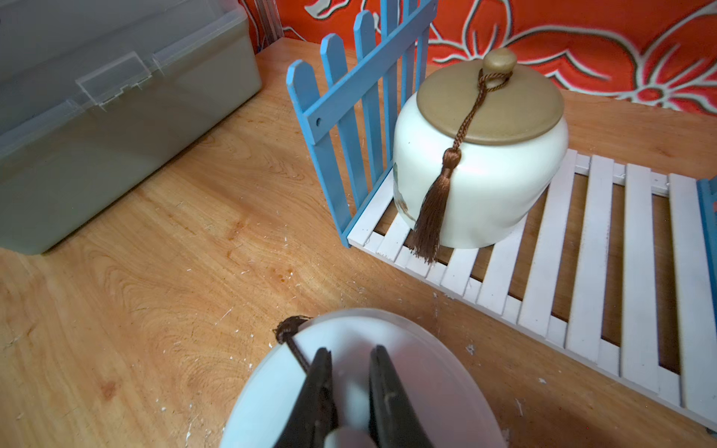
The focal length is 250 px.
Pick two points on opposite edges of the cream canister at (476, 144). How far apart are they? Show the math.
Actual span ≈ 14.4 cm
Opposite edges: (454, 64), (503, 239)
Apparent span = √((503 − 454)² + (239 − 64)²) = 182 px
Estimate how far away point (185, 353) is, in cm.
23.2
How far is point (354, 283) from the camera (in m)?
0.250
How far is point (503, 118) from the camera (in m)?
0.163
